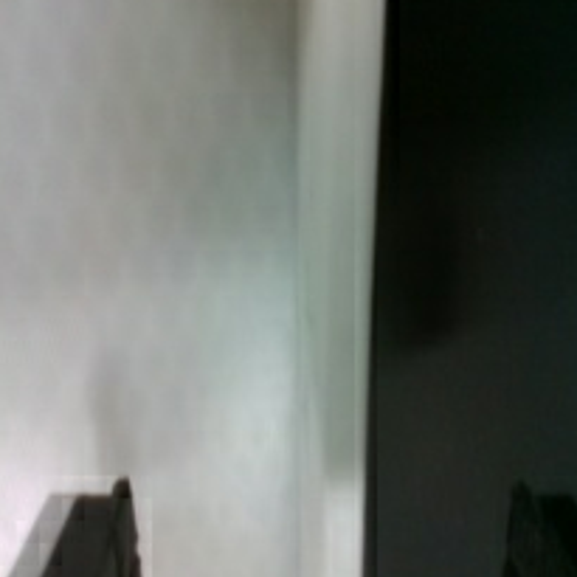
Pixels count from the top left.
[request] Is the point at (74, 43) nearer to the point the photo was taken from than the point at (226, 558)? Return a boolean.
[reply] true
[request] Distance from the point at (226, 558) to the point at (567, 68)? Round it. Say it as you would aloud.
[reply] eleven centimetres
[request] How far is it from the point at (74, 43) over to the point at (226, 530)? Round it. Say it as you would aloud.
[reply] seven centimetres
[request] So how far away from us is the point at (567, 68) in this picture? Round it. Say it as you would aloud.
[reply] ten centimetres
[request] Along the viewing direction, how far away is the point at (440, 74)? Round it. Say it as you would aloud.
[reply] ten centimetres
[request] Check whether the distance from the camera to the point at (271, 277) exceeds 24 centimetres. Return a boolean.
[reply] false
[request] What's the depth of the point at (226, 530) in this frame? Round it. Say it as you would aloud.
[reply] eleven centimetres
